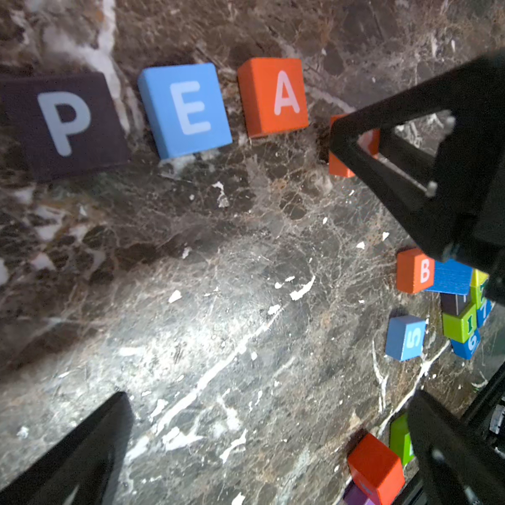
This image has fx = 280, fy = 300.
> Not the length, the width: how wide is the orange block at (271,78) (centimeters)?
Approximately 3.2 centimeters
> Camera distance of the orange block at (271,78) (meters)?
Approximately 0.132 meters
